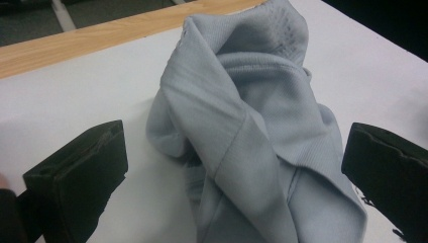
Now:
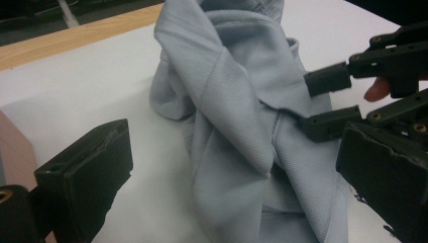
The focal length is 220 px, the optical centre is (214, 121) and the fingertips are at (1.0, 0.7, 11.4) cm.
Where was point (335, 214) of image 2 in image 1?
out of view
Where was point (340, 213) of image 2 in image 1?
out of view
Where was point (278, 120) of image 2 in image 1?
[295, 178]
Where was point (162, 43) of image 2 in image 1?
[170, 103]
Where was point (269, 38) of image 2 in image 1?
[291, 86]
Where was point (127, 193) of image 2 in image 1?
out of view
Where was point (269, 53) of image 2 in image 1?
[289, 101]
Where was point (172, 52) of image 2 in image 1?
[183, 115]
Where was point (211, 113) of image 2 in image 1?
[227, 188]
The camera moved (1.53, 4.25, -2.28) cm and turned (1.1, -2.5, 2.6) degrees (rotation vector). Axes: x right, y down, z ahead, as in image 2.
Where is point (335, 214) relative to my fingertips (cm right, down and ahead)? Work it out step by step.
Same point in image 1: out of view, so can't triangulate
Depth: about 16.9 cm
Right of the camera = (x - centre x) * depth / focal length = (335 - 214) * 16.9 / 220 = 9.3 cm
Down from the camera = (y - centre y) * depth / focal length = (214 - 121) * 16.9 / 220 = 7.1 cm
Offset = (right, down, depth) - fingertips = (9.3, 7.1, 16.9) - (1.0, 0.7, 11.4) = (8.3, 6.4, 5.5) cm
If I closed now, would that point be between the fingertips? no
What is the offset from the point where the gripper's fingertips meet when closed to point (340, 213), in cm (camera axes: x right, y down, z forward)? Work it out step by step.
Same point in image 1: out of view, so can't triangulate
Depth: about 17.3 cm
Right of the camera: about 10.1 cm
Down from the camera: about 7.2 cm
Offset = (right, down, depth) - fingertips = (10.1, 7.2, 17.3) - (1.0, 0.7, 11.4) = (9.1, 6.5, 5.9) cm
If I closed now, would that point be between the fingertips? no
